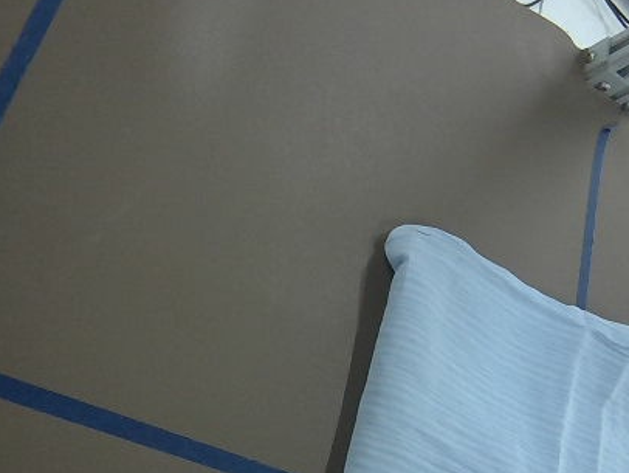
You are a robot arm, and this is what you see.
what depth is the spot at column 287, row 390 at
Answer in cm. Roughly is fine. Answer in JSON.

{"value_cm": 37}

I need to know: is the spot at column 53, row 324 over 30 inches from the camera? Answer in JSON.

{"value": false}

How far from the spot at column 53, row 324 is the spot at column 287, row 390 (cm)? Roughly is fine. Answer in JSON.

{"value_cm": 12}

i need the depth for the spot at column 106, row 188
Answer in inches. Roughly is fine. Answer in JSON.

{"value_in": 14}

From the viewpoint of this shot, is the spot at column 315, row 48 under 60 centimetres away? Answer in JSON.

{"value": true}

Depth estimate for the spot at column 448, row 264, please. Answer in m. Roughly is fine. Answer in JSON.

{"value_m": 0.45}

